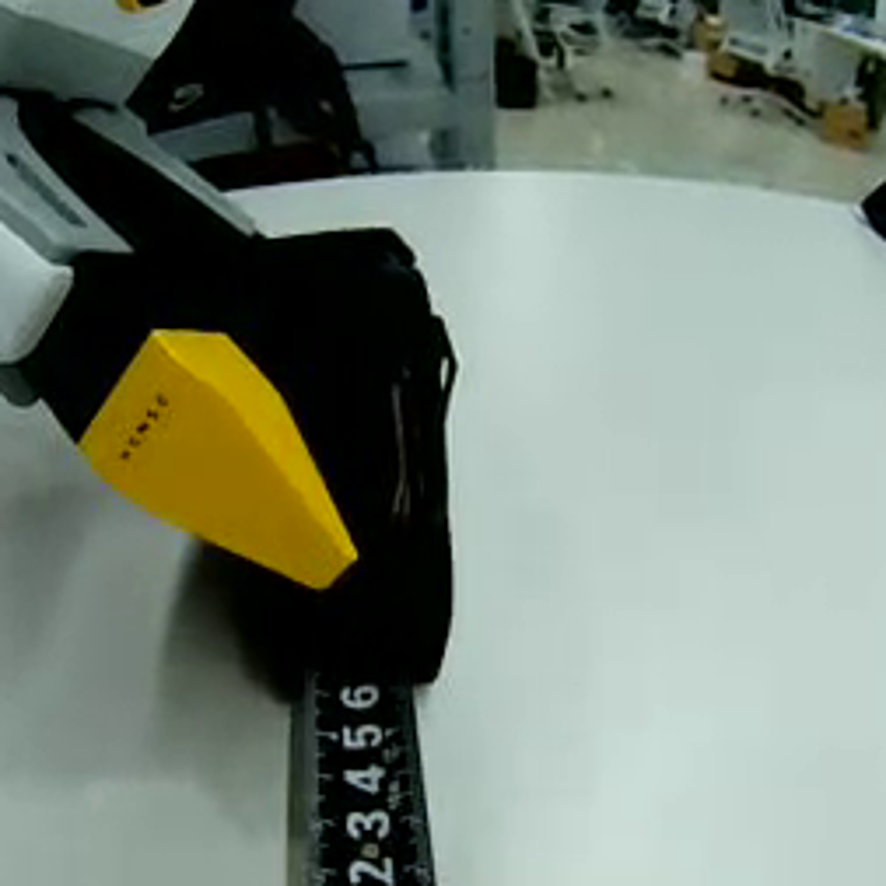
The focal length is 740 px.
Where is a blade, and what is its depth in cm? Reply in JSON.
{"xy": [365, 838], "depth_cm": 12.1}
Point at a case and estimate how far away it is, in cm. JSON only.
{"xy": [365, 443], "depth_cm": 14.4}
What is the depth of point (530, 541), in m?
0.203
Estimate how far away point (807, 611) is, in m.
0.178
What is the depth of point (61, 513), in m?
0.227
